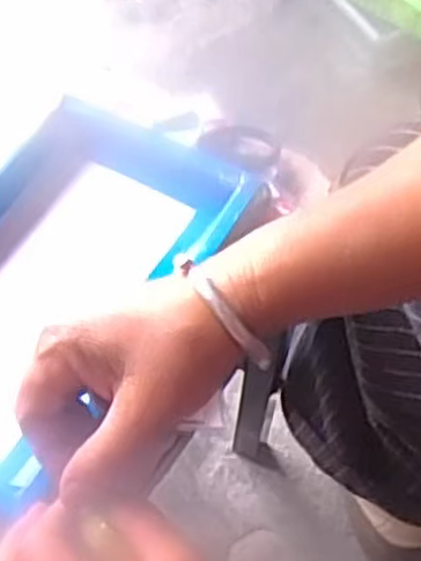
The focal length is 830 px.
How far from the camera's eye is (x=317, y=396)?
2.391ft

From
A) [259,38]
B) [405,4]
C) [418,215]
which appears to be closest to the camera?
[418,215]

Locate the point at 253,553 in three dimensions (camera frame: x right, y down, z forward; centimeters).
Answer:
(4.6, 28.0, 83.4)

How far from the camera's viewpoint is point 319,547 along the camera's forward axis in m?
0.846

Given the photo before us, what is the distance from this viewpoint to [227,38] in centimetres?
126.3

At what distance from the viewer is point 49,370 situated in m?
0.348

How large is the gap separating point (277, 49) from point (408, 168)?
953 millimetres

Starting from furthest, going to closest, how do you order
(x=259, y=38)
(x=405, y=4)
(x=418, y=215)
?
(x=259, y=38), (x=405, y=4), (x=418, y=215)

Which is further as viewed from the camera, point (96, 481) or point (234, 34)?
point (234, 34)

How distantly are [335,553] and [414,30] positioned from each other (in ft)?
2.132

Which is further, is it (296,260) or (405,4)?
(405,4)

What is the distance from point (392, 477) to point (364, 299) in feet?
1.373

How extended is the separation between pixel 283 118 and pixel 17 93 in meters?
0.627

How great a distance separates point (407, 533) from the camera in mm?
786

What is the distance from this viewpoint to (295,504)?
87.8 centimetres

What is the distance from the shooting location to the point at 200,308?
1.137ft

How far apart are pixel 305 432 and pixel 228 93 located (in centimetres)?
60.7

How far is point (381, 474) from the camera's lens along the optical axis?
0.736 metres

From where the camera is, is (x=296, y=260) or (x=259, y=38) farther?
(x=259, y=38)

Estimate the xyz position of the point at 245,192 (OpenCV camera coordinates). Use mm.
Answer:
(19, -49, 492)

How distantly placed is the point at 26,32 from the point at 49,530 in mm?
1343

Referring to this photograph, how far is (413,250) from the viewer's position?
352 millimetres

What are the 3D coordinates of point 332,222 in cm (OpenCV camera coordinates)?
(4.9, -2.2, 34.9)
